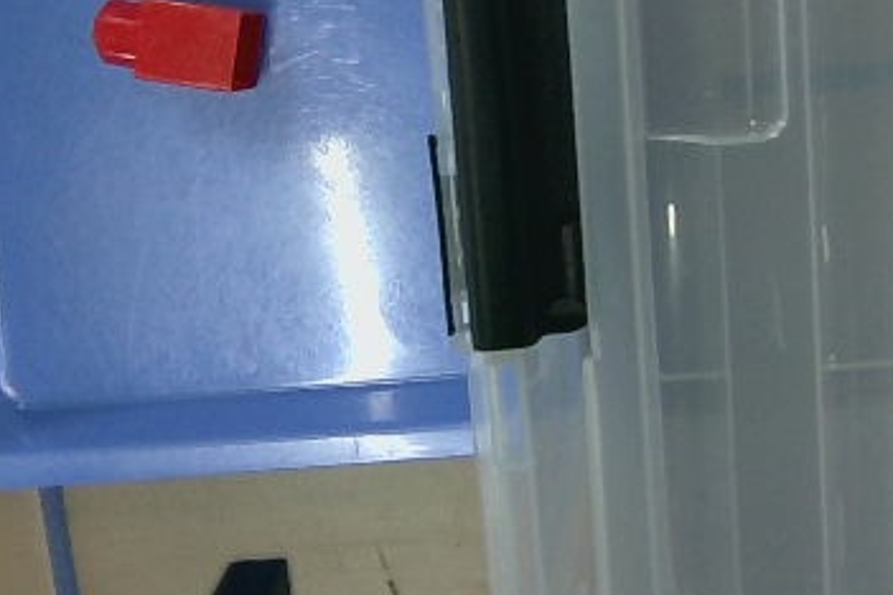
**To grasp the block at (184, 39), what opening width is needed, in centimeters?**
The breadth of the block at (184, 39) is about 3.2 cm.

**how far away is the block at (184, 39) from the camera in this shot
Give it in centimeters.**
The z-distance from the camera to the block at (184, 39) is 43.4 cm.

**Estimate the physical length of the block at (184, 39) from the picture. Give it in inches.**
Physically, the block at (184, 39) is about 2.4 in in length.

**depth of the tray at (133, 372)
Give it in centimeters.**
In this image, the depth of the tray at (133, 372) is roughly 47.7 cm.

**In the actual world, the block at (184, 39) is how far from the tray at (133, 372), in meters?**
The straight-line distance between the block at (184, 39) and the tray at (133, 372) is 0.142 m.

